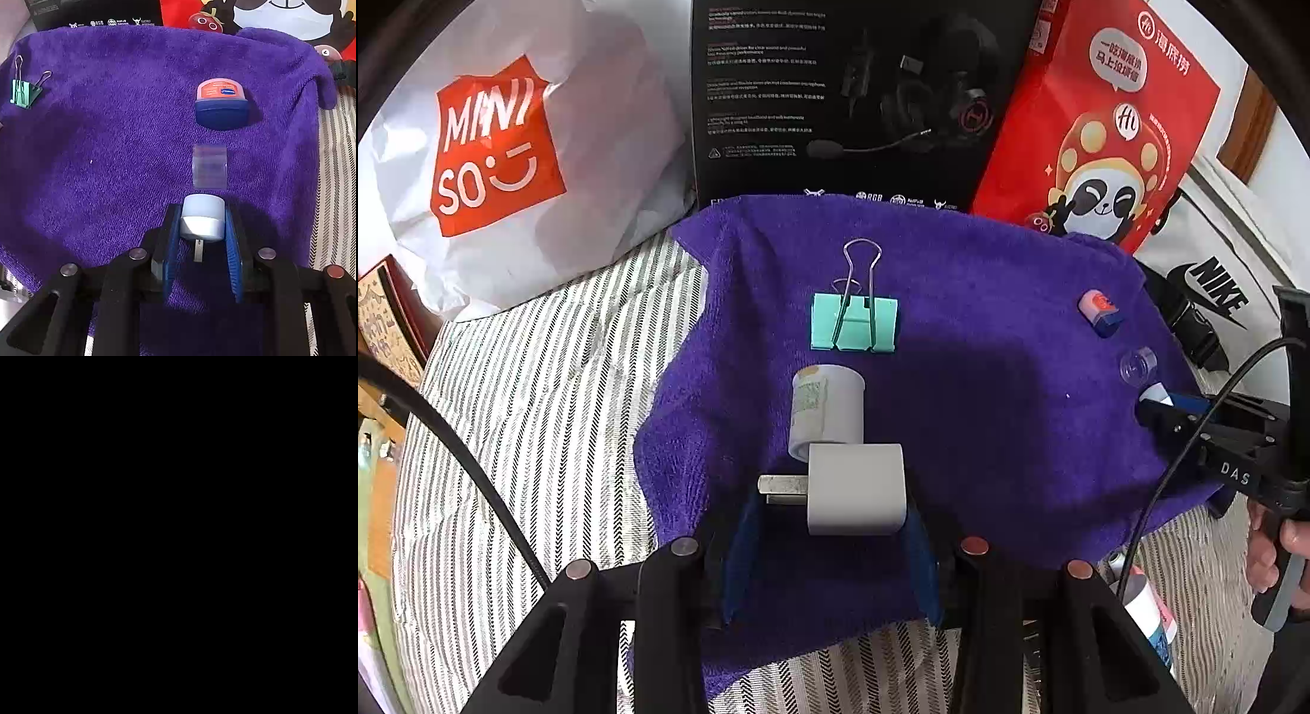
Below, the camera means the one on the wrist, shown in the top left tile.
the blue-lidded jar near (221,108) grip opening: 36 millimetres.
the blue-lidded jar near (221,108) distance from viewpoint: 144 millimetres.
the small white plug near (201,219) → the blue-lidded jar near (221,108) length: 73 millimetres.
depth of the small white plug near (201,219): 104 millimetres.
